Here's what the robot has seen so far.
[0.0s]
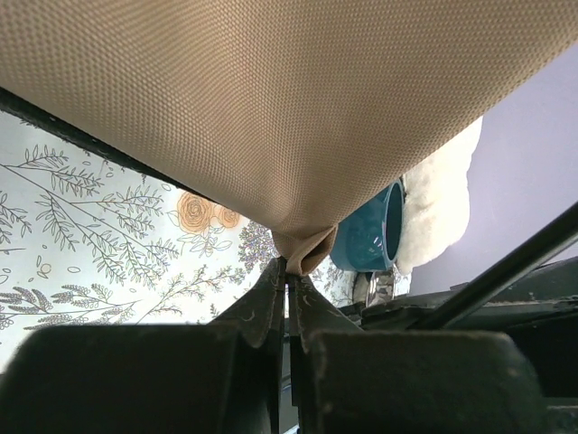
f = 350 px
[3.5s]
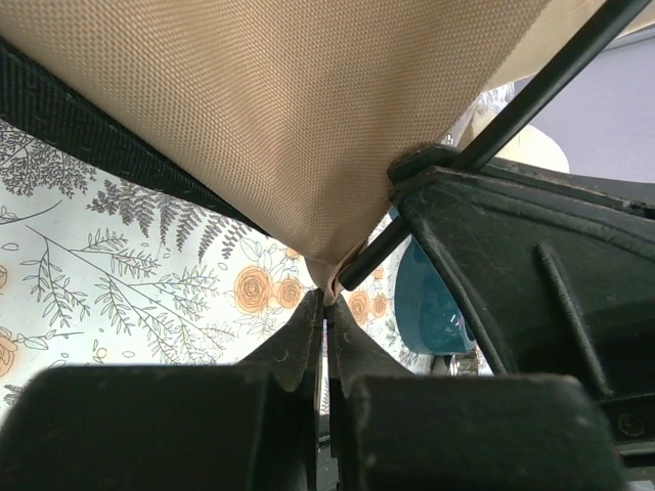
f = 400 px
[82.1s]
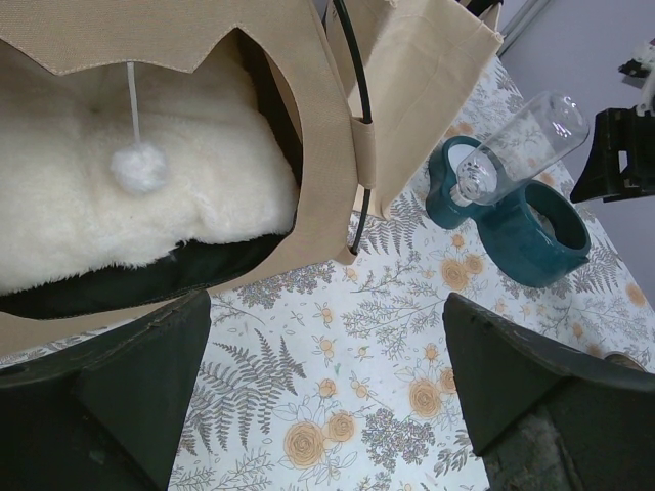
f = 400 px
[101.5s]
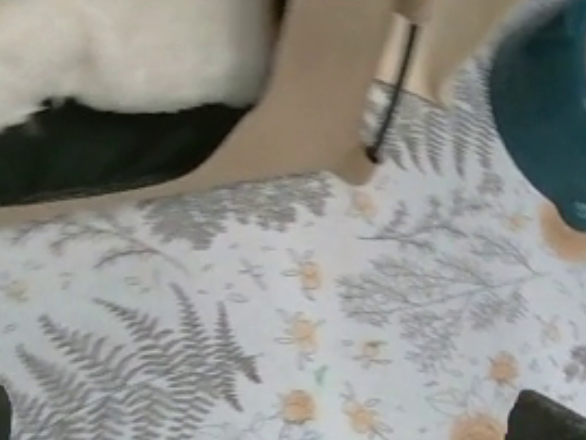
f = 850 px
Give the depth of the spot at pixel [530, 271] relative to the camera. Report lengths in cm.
~55.2 centimetres.
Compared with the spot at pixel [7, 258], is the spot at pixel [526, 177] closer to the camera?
No.
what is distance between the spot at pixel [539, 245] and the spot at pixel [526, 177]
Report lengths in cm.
~4.8 centimetres.
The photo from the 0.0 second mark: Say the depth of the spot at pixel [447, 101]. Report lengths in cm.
~9.4 centimetres.
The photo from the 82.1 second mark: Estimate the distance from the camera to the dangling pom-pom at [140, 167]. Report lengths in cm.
~28.9 centimetres.
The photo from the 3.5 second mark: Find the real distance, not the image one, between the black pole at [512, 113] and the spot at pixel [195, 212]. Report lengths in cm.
~25.0 centimetres.
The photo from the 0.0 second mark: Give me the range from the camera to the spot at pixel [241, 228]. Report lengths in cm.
~35.6 centimetres.
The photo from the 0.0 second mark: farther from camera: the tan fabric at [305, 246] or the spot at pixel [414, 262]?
The spot at pixel [414, 262].
